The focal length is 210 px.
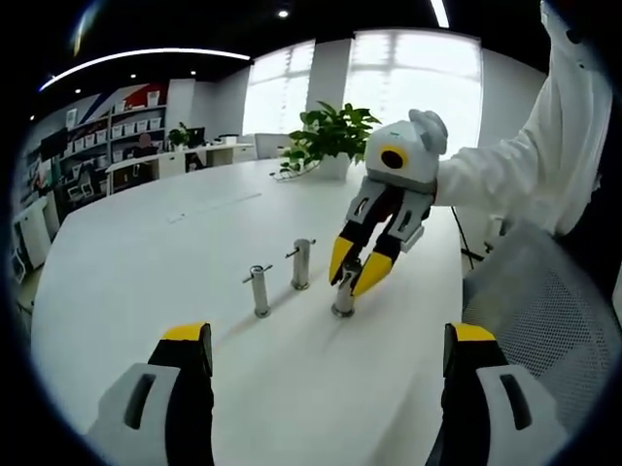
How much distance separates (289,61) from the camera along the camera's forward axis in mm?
2648

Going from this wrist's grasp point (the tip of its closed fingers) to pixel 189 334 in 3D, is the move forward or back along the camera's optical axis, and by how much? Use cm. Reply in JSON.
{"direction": "back", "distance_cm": 3.8}

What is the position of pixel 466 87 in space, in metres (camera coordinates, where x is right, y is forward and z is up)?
(1.633, 1.482, 1.731)

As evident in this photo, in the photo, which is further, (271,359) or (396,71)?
(396,71)

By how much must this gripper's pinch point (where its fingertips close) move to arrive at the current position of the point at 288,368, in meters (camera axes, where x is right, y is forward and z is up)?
(-0.038, 0.047, -0.064)

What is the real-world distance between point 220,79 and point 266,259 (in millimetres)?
6034

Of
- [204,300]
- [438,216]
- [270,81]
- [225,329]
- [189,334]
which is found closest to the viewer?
[189,334]

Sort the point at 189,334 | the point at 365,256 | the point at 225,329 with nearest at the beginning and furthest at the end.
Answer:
the point at 189,334, the point at 225,329, the point at 365,256

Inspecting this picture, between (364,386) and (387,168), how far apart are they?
0.695 ft

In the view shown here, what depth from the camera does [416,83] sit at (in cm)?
179.8

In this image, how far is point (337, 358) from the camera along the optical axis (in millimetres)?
178

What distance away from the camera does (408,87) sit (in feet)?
6.163

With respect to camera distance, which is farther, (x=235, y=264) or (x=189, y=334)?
(x=235, y=264)

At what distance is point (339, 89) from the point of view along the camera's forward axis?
7.575ft

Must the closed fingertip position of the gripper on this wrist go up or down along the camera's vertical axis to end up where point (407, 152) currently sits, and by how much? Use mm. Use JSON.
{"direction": "up", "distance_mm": 135}

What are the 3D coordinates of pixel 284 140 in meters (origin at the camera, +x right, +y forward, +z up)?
(-0.379, 1.749, 0.903)

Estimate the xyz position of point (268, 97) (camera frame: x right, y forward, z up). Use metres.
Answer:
(-1.066, 3.158, 2.648)

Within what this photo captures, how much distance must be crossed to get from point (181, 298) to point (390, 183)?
29.0cm

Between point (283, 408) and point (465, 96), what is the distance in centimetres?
279.8

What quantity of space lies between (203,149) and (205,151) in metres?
0.960

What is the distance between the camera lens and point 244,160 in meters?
2.994

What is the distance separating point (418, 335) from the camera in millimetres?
208

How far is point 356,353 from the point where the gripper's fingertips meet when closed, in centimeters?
9.6

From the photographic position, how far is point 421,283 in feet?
0.983

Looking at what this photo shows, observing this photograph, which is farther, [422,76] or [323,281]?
[422,76]

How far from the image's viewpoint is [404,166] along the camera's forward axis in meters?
0.177

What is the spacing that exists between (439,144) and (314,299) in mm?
226
